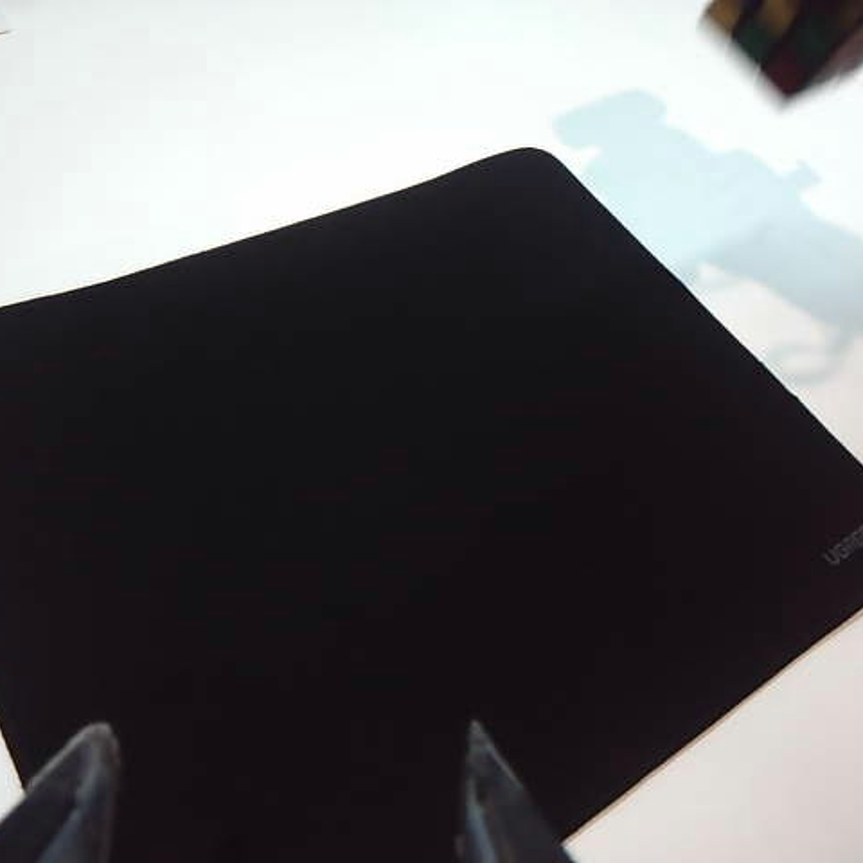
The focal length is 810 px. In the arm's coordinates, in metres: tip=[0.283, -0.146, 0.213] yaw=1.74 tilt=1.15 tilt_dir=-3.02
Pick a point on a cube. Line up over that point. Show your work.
Cube: pixel (791, 36)
Spot straight below the gripper: below the picture
Gap right in the picture ≈ 0.189 m
Gap up in the picture ≈ 0.316 m
Picture right, in the arm's axes = (cos(yaw), sin(yaw)) = (cos(1.74), sin(1.74)) = (-0.168, 0.986)
Picture up, in the arm's axes = (-sin(yaw), cos(yaw)) = (-0.986, -0.168)
Move = gap right · picture right + gap up · picture up = 0.189 · (-0.168, 0.986) + 0.316 · (-0.986, -0.168) = (-0.343, 0.133) m
Goal = tip + move = (0.283, -0.146) + (-0.343, 0.133) = (-0.060, -0.013) m
Distance to move = √((-0.343)² + 0.133²) = 0.368 m
Lined up before the move (within 0.02 m)? 0.368 ≥ 0.02, so no
